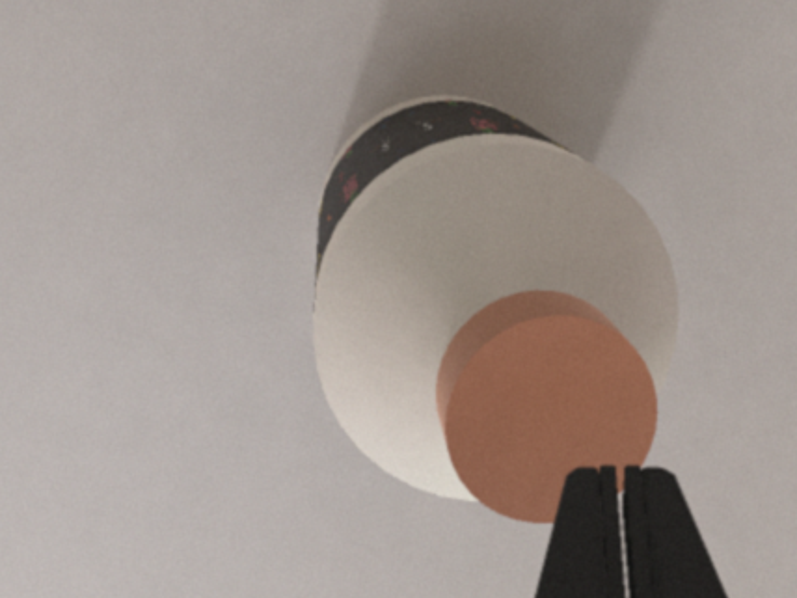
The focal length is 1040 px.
| fingertips to the point at (x=555, y=228) along approach axis | 0.051 meters |
| hand lateral shift for the bottle at (x=488, y=306) | 0.017 meters to the left |
| the bottle at (x=488, y=306) z distance from camera | 0.151 meters |
